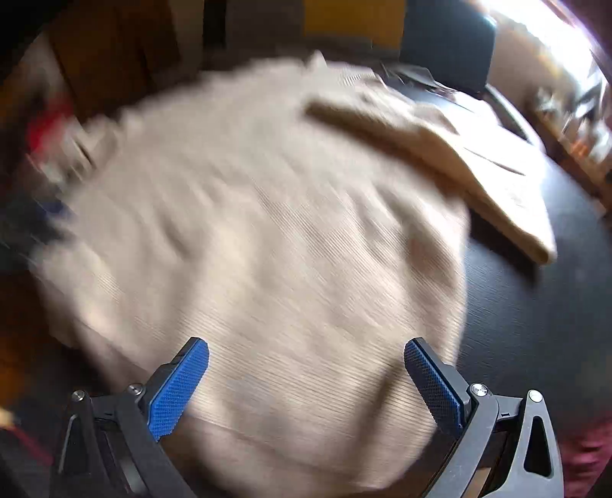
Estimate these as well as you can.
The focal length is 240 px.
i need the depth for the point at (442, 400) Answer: It's 6.7 cm away.
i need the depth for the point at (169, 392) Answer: It's 6.3 cm away.
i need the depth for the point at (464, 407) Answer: It's 5.4 cm away.
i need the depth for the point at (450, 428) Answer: It's 5.5 cm away.
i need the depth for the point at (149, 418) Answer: It's 4.8 cm away.
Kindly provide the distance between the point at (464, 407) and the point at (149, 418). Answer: About 10.0 cm apart.
